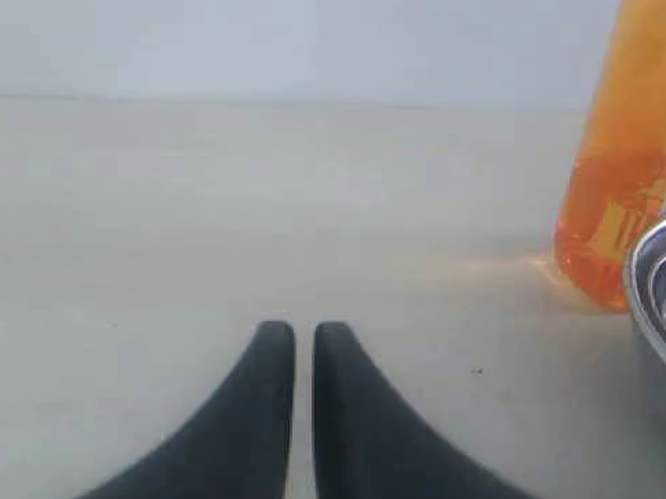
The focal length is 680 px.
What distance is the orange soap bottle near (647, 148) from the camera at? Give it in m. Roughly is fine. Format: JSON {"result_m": 0.38}
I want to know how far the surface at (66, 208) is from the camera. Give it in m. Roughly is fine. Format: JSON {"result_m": 0.50}
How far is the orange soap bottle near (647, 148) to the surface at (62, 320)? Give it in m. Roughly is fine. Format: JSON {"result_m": 0.35}
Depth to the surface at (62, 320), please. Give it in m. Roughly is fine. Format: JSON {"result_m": 0.40}
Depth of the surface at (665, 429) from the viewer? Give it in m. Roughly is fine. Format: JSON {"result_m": 0.36}
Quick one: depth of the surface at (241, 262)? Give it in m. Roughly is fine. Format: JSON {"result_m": 0.46}
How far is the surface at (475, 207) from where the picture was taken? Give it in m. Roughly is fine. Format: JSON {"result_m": 0.53}
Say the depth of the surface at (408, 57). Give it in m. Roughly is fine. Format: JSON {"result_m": 0.67}
